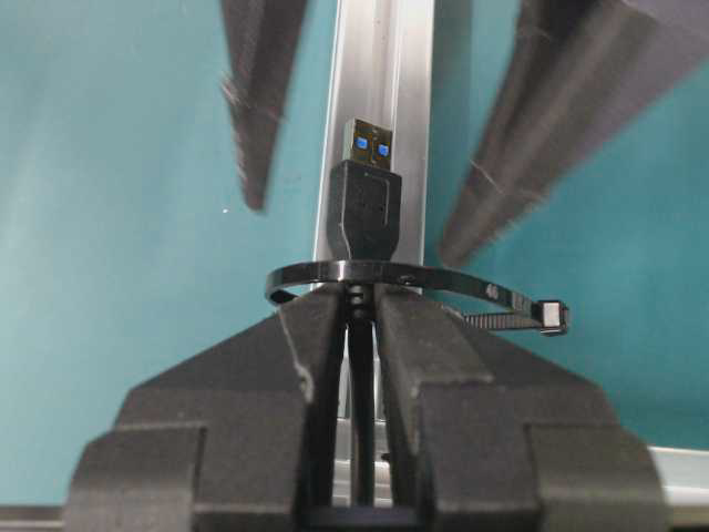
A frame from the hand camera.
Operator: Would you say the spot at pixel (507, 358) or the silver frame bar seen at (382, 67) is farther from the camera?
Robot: The silver frame bar seen at (382, 67) is further.
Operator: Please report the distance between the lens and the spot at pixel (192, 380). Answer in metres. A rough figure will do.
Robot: Its depth is about 0.08 metres.
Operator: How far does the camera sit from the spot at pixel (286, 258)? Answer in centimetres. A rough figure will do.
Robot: 23 centimetres or so.
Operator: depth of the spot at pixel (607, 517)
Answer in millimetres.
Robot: Roughly 65 millimetres.
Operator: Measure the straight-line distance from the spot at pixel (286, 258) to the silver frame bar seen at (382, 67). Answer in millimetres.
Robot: About 67 millimetres apart.
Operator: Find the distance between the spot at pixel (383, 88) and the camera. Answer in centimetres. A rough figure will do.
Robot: Close to 22 centimetres.
